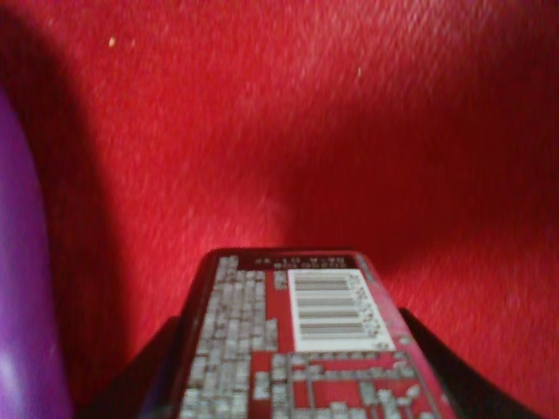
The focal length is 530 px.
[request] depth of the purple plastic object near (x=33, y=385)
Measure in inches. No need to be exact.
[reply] around 6 inches
